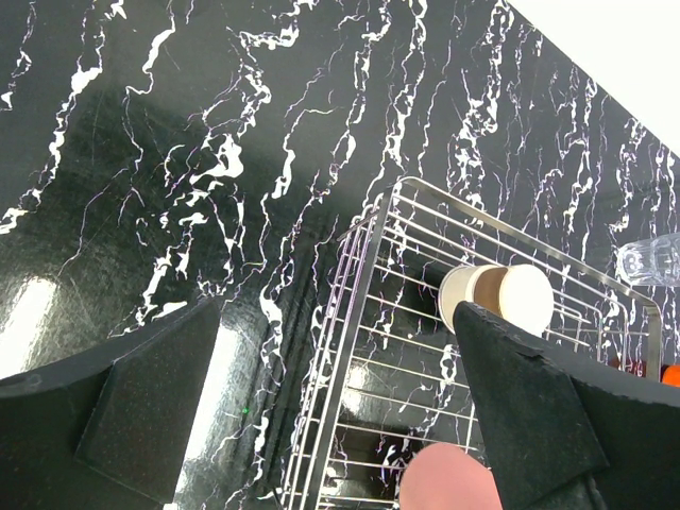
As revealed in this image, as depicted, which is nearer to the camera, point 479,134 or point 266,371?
point 266,371

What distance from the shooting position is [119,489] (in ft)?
0.277

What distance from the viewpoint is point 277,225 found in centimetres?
38.7

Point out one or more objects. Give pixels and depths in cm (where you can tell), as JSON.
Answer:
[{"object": "cream cup", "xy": [497, 298], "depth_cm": 36.3}, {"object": "dish rack", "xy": [362, 267]}]

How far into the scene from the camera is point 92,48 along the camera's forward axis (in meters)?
0.328

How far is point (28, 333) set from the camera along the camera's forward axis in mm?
289

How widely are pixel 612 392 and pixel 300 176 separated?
0.360m

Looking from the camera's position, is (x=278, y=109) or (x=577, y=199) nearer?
(x=278, y=109)

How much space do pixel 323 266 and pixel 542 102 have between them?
1.445 ft

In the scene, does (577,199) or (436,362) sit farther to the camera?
(577,199)

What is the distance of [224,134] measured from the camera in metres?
0.372

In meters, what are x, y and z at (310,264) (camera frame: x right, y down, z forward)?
(-0.029, 0.005, 0.399)

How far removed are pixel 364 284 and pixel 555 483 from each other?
0.216 meters

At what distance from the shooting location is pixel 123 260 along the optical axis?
1.059 ft

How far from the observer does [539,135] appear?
0.591m

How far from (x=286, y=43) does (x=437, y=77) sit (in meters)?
0.198

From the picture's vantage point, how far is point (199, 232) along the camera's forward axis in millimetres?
353

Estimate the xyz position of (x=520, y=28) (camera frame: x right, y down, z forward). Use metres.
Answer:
(0.261, -0.338, 0.599)
